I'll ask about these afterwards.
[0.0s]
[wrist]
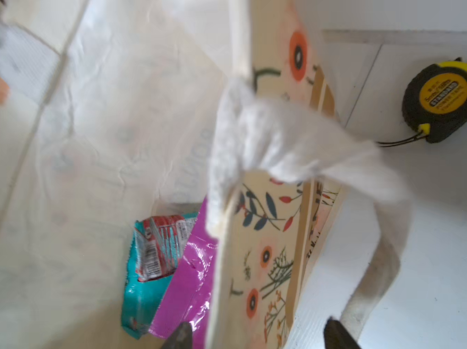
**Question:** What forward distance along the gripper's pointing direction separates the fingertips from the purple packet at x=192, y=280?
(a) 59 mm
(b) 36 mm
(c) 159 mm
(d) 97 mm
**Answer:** (d)

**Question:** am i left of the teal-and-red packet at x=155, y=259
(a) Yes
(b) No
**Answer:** (b)

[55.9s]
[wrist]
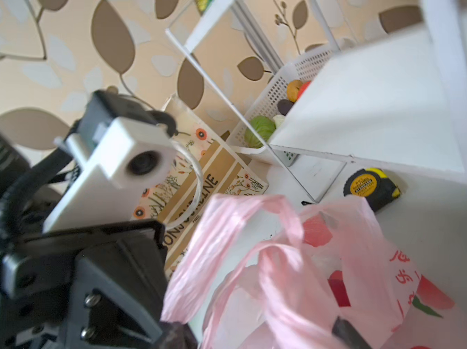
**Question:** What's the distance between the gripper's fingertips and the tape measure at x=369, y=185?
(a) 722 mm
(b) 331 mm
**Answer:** (b)

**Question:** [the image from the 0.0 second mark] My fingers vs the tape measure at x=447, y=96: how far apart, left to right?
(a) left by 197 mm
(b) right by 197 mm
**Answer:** (b)

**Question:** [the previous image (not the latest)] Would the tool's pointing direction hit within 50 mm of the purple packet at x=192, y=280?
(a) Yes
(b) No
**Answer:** (b)

